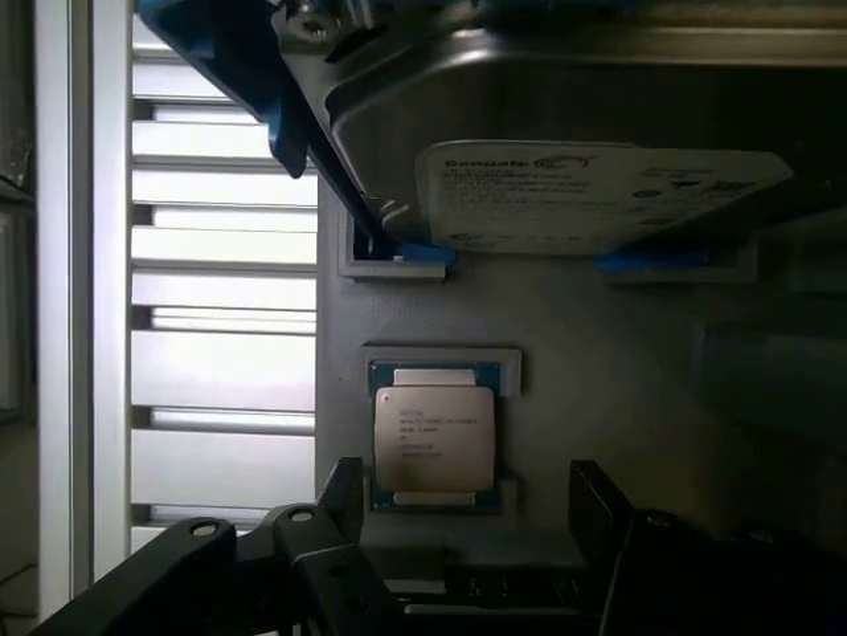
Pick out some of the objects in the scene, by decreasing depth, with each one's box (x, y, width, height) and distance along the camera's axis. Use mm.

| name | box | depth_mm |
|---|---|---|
| silver CPU processor | [375, 370, 121, 134] | 183 |
| silver hard drive | [273, 0, 574, 254] | 66 |

